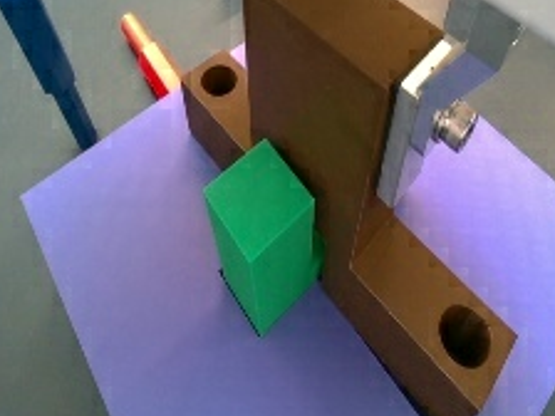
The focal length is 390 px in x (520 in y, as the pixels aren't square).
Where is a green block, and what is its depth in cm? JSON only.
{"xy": [261, 219], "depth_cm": 14.2}
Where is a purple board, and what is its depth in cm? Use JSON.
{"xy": [201, 409], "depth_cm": 16.2}
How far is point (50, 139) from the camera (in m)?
0.298
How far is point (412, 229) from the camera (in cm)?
20.3
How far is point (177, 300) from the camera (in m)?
0.184
